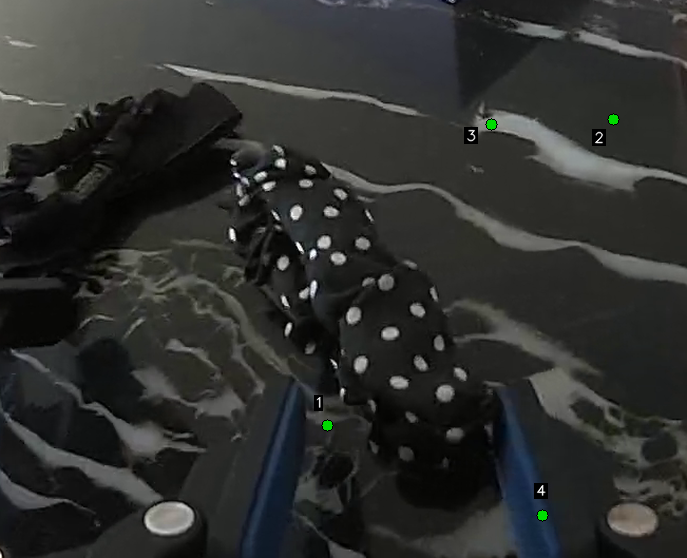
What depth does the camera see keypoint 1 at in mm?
146 mm

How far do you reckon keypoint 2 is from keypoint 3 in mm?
37 mm

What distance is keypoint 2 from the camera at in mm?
177 mm

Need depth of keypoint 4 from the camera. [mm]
79 mm

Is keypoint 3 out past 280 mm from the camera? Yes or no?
no

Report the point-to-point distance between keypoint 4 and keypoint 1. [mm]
73 mm

